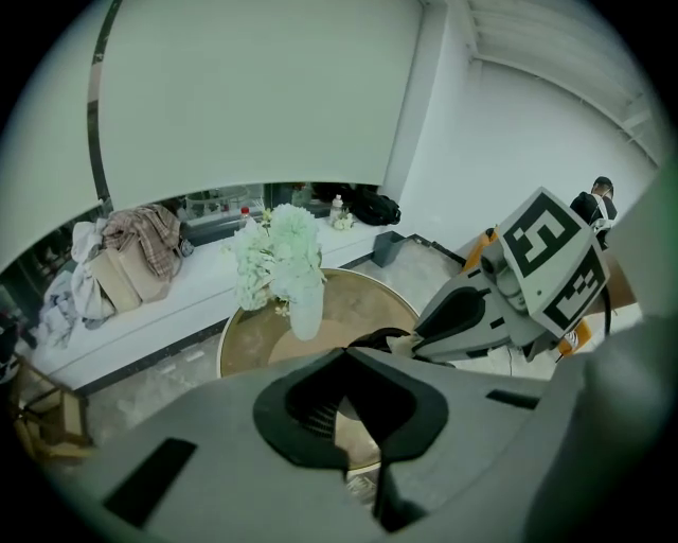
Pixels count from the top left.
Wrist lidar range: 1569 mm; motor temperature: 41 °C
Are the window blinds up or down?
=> Mostly down
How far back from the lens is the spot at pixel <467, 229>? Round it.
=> 178 centimeters
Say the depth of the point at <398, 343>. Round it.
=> 18 centimeters
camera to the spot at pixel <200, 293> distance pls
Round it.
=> 54 centimeters
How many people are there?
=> There is one person, in the background on the right.
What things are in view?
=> I can see a round table, a white vase of pale flowers, clothes and bottles on a ledge, a dark bag, window blinds, a person and gripper parts with black-and-white markers.
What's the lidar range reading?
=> The wrist lidar range reads 1569 mm.
